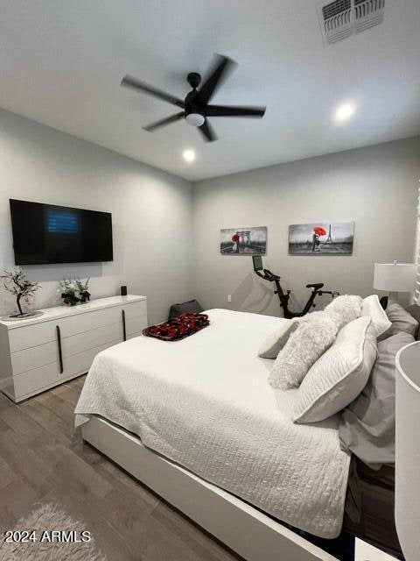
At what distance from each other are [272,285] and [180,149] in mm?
2484

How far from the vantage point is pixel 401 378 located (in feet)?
1.14

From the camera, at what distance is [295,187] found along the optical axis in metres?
3.76

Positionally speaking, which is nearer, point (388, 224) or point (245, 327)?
point (245, 327)

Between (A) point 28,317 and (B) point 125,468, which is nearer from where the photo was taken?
(B) point 125,468

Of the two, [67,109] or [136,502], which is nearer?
[136,502]

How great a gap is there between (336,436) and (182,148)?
3.41 meters

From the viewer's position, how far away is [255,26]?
1557 millimetres

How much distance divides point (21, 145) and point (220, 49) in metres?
2.19

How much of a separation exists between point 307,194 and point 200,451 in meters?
3.62

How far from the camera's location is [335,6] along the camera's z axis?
142 centimetres

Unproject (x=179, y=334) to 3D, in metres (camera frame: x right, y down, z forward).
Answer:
(-0.25, 0.44, 2.00)

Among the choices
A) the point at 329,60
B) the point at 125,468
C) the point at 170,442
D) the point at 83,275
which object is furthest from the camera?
the point at 83,275

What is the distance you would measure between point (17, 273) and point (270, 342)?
2.62 m

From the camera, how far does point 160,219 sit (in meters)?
4.15

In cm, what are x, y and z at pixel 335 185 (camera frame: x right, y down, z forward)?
(179, -135, 346)

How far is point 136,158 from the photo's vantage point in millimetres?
3604

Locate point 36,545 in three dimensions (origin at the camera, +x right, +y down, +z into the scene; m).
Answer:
(-0.82, 1.25, 1.15)

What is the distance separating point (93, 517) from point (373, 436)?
1422 millimetres

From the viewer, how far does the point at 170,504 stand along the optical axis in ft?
4.36

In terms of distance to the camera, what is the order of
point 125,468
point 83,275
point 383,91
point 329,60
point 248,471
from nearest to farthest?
point 248,471 → point 125,468 → point 329,60 → point 383,91 → point 83,275

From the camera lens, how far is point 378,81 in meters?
2.00

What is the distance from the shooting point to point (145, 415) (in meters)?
1.35
